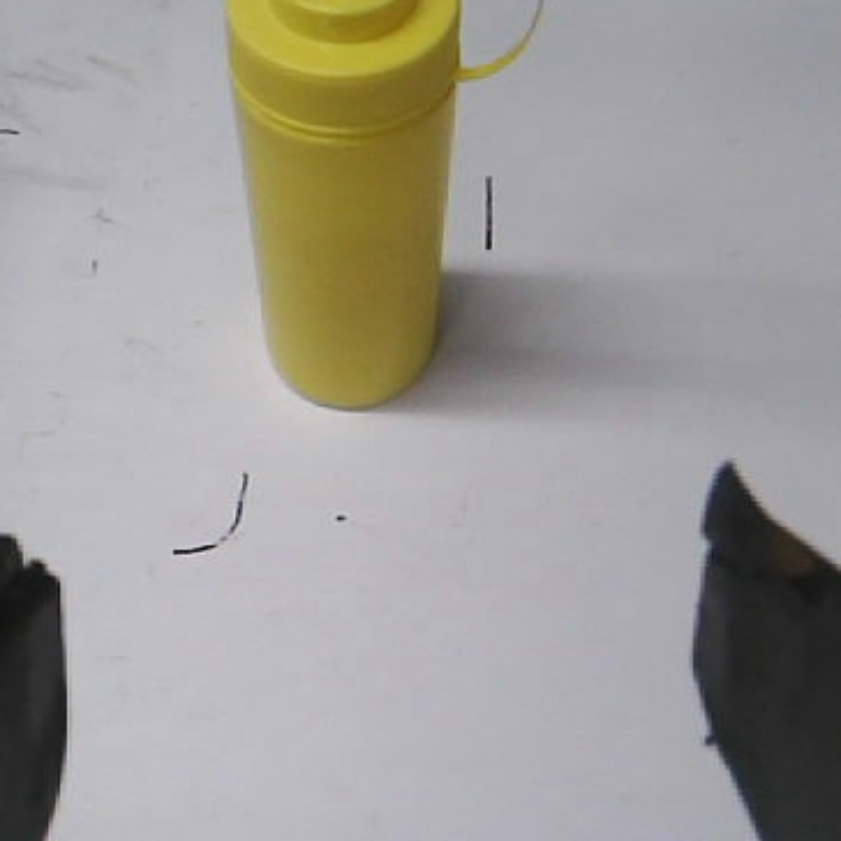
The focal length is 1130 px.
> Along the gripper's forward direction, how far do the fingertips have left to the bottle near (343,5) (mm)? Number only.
182
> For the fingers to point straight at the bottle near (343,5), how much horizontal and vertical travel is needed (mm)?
6 left, 40 up
